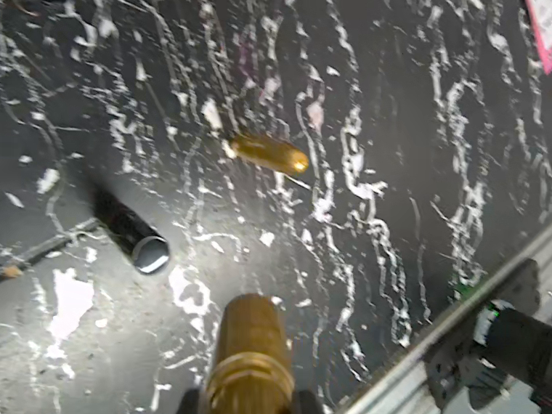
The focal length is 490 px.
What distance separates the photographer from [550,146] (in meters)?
0.591

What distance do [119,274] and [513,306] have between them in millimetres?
469

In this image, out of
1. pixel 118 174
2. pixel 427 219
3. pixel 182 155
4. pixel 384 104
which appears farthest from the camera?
pixel 427 219

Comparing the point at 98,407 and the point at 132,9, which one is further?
the point at 98,407

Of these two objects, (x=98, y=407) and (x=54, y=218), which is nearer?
(x=54, y=218)

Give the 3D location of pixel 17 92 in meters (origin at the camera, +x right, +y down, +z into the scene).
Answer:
(-0.145, -0.060, 0.262)

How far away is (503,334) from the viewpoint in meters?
0.533

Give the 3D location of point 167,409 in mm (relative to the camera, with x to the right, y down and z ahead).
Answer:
(-79, 134, 368)

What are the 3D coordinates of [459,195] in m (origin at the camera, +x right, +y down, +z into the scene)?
(0.186, -0.014, 0.508)

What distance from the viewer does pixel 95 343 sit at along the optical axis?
0.325 meters

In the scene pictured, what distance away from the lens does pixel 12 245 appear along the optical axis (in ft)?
0.922

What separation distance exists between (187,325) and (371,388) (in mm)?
220

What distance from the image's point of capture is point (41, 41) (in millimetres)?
262

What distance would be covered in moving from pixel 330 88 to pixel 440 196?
178mm

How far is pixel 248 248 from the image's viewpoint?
0.376m

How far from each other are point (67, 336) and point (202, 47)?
193 mm

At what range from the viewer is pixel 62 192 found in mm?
289

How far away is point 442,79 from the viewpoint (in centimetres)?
45.6

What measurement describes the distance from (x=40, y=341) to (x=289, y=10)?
0.265 m

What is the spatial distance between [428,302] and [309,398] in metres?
0.453

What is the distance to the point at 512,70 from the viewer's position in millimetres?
515

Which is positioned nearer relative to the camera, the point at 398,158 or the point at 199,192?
the point at 199,192

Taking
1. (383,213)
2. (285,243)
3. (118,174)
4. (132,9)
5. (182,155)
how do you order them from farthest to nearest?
(383,213)
(285,243)
(182,155)
(118,174)
(132,9)
